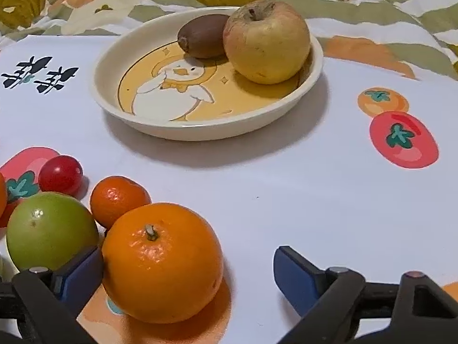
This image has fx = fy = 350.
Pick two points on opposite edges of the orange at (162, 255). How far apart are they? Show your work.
Actual size ≈ 5.7 cm
Edges: (162, 203), (162, 323)
Apparent size = 323 - 203 = 120 px
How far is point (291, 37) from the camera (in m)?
0.241
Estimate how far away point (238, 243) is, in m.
0.199
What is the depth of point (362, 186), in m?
0.210
